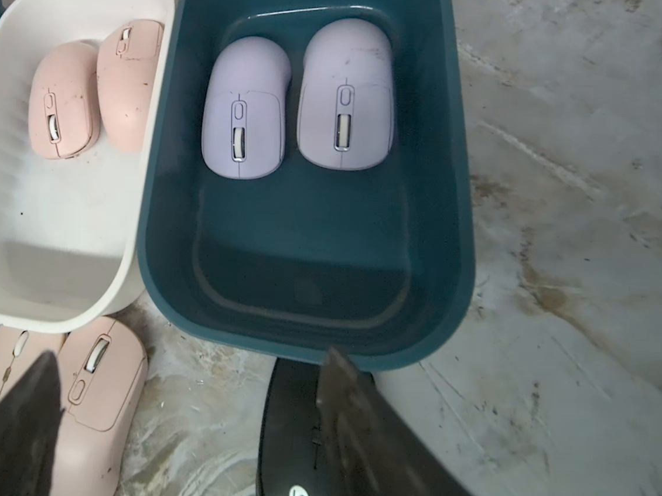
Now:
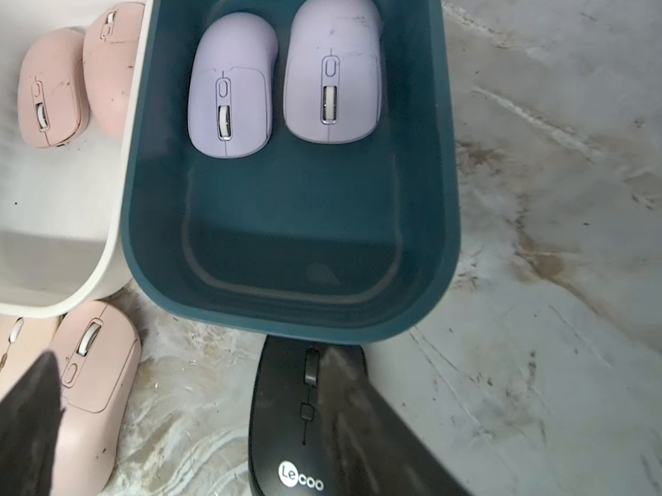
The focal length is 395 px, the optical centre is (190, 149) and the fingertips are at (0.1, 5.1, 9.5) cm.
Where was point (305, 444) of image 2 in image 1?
[316, 468]
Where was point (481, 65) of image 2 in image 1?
[488, 101]
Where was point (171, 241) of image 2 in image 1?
[181, 259]
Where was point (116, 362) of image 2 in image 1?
[124, 380]
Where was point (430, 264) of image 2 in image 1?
[443, 293]
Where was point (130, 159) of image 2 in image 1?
[148, 175]
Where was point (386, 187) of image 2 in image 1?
[396, 214]
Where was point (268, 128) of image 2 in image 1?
[281, 152]
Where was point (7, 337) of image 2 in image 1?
[10, 350]
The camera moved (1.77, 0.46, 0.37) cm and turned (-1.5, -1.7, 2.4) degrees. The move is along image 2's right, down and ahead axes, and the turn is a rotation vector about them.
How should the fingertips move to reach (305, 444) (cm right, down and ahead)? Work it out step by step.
In image 1: (316, 468)
Lens distortion: small
Corrected for the turn = (316, 468) rotated by (1.5, 1.7, -2.4) degrees = (339, 449)
Disparity in x = 339 - 305 = 34 px
Pixels from centre = 339 - 190 = 149 px
Depth = (focal length * move right - pixels from centre * move ahead) / disparity = (395 * 1.77 - 149 * 0.37) / 34 = (699.15 - 55.13) / 34 = 644.02 / 34 = 18.9 cm
Right of the camera: about 5.5 cm
Down from the camera: about 13.2 cm
Offset = (right, down, depth) - fingertips = (5.5, 13.2, 18.9) - (0.1, 5.1, 9.5) = (5.4, 8.1, 9.4) cm
Between the fingers? no
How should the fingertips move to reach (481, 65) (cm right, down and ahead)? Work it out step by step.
In image 1: (488, 101)
Lens distortion: small
Corrected for the turn = (488, 101) rotated by (1.5, 1.7, -2.4) degrees = (505, 76)
Disparity in x = 505 - 481 = 24 px
Pixels from centre = 505 - 190 = 315 px
Depth = (focal length * move right - pixels from centre * move ahead) / disparity = (395 * 1.77 - 315 * 0.37) / 24 = (699.15 - 116.55) / 24 = 582.6 / 24 = 24.3 cm
Right of the camera: about 18.0 cm
Down from the camera: about -4.8 cm
Offset = (right, down, depth) - fingertips = (18.0, -4.8, 24.3) - (0.1, 5.1, 9.5) = (17.9, -9.9, 14.8) cm
Between the fingers? no
